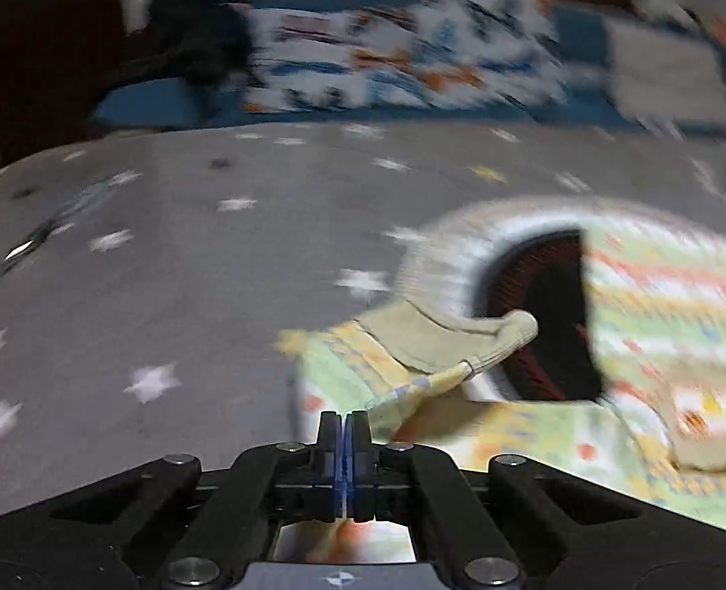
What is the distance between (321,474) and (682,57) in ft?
7.647

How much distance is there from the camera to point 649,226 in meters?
0.345

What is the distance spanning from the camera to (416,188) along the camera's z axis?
15.18 inches

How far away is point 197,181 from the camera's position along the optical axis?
1.323 feet

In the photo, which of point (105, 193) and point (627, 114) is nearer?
point (105, 193)

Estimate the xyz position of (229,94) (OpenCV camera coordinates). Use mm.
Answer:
(-457, -698, 1645)

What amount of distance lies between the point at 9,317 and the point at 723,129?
2272mm

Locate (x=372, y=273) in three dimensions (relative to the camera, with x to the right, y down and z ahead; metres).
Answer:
(0.005, -0.012, 0.296)

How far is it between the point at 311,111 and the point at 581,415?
1517 millimetres

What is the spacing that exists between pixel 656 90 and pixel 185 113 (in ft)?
5.765

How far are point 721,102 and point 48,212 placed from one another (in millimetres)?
2362

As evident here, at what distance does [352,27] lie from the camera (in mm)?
1655

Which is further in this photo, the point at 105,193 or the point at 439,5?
the point at 439,5

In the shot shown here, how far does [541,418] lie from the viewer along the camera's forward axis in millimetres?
204

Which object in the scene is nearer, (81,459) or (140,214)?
(81,459)

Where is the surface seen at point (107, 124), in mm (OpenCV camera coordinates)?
(-669, -452, 1180)

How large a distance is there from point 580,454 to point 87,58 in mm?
2358

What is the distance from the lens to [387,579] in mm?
60

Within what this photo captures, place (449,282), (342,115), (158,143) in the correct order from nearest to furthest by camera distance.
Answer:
(449,282), (158,143), (342,115)

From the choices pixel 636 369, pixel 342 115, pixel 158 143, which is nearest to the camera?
pixel 636 369

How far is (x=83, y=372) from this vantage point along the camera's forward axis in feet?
0.757

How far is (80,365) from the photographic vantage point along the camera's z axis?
0.234 meters

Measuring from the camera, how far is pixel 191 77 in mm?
1336
